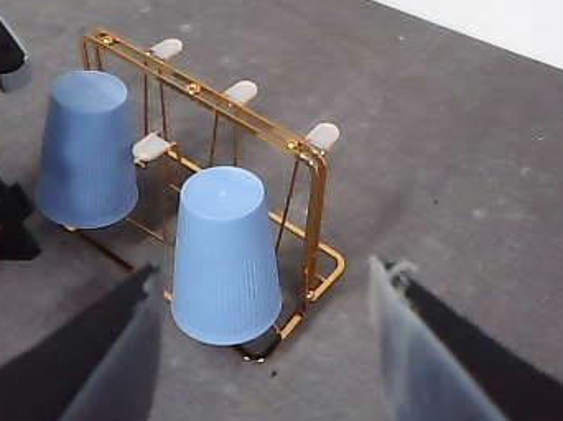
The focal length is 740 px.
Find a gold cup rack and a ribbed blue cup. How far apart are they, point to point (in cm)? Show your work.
Gold cup rack: at (307, 158), depth ≈ 48.5 cm
Ribbed blue cup: at (226, 277), depth ≈ 48.7 cm
Offset in the image plane ≈ 9.4 cm
Depth offset = 48.7 - 48.5 = 0.2 cm
Total distance = √(offset in the image plane² + depth offset²) = √(9.4² + 0.2²) = 9.4 cm
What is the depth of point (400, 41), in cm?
87.0
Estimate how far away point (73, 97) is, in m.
0.535
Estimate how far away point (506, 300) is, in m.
0.613
